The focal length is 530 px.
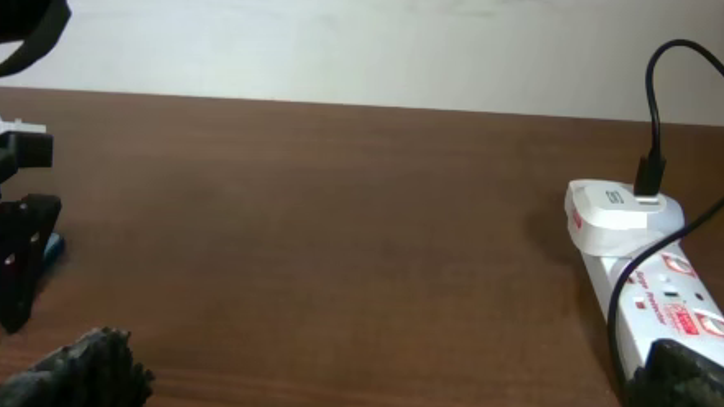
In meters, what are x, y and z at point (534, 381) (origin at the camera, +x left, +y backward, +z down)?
(-0.097, -0.301, 0.100)

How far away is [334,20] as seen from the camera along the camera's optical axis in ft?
1.882

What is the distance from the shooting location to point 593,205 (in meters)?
0.345

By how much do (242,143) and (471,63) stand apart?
0.873 ft

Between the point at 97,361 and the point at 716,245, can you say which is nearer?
the point at 97,361

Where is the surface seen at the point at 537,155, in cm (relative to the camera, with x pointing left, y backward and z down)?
(-17.8, -52.8, -4.9)

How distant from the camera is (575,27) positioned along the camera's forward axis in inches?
21.73

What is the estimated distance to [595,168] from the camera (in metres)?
0.507

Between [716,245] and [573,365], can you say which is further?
[716,245]

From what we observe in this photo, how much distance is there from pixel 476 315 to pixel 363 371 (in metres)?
0.084

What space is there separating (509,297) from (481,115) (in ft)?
0.999

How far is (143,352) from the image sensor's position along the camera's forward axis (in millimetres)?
319

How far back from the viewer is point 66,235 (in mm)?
412

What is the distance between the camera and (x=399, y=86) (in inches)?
23.92

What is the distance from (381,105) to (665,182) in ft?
1.023

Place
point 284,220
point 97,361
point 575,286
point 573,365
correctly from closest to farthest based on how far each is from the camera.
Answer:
1. point 97,361
2. point 573,365
3. point 575,286
4. point 284,220

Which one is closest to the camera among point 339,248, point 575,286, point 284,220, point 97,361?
point 97,361

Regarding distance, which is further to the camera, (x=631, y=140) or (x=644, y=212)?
(x=631, y=140)

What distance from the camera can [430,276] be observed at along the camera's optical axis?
37.4 centimetres

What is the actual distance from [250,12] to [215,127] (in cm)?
13.2

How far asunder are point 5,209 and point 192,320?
4.72 inches

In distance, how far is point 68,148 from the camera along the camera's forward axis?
1.732 ft

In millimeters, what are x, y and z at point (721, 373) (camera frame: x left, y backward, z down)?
(-51, -74, 24)
